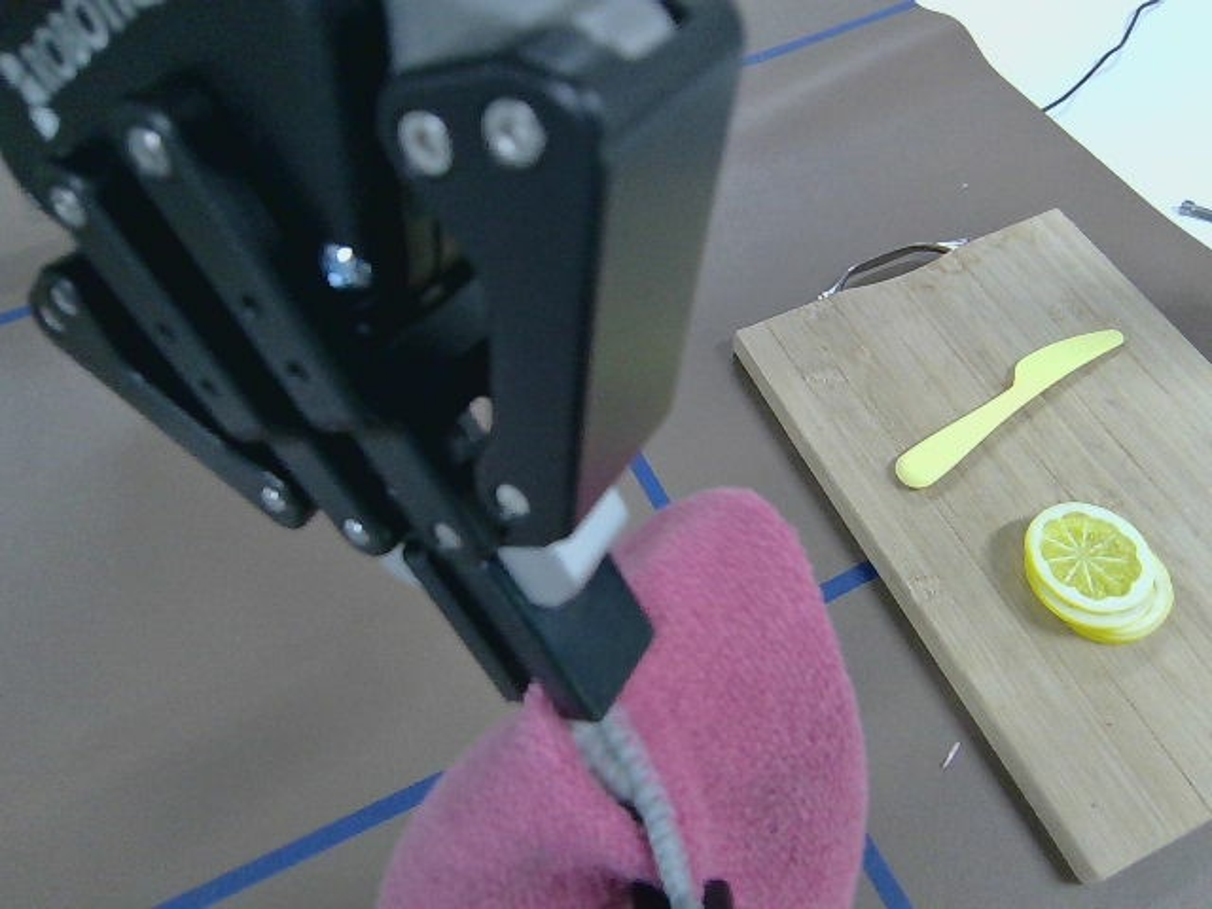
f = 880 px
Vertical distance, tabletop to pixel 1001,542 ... 0.016 meters.
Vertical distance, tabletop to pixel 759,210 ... 0.000 meters.
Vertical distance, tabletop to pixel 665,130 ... 0.384 meters.
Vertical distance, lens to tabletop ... 0.435 meters.
